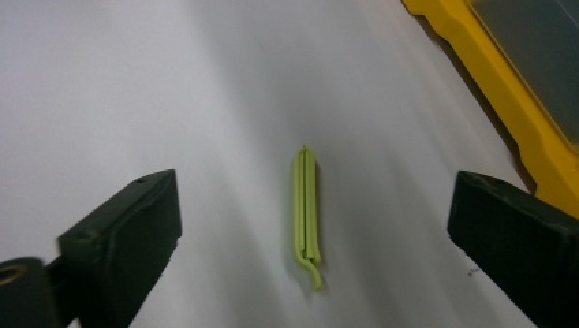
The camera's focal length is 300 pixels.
Which is closer to where the photo was taken from, the point at <445, 179> or the slim green plastic clip?
The slim green plastic clip.
distance from camera to the point at <475, 71>?
17.9 centimetres.
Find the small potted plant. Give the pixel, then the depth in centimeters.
Not in view.
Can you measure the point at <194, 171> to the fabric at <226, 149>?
Not in the image.
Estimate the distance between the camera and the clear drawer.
Clear drawer not visible.
